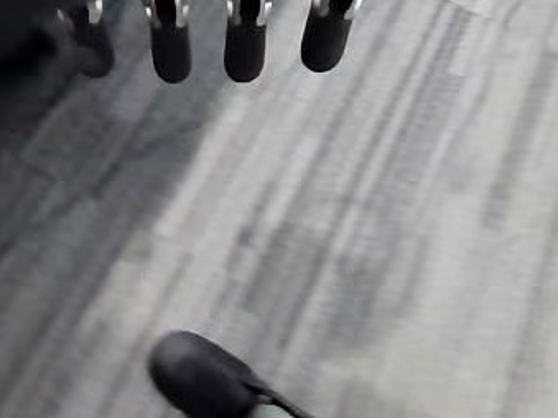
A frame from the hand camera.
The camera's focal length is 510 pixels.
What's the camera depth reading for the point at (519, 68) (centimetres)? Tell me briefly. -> It's roughly 67.6 centimetres from the lens.
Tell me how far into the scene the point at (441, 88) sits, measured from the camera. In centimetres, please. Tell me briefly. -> Its depth is about 64.6 centimetres.
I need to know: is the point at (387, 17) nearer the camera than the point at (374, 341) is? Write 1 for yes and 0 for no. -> 0
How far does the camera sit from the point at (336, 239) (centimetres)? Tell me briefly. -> Approximately 57.1 centimetres.
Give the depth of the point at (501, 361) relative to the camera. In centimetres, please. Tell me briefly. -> The camera is 56.8 centimetres from the point at (501, 361).
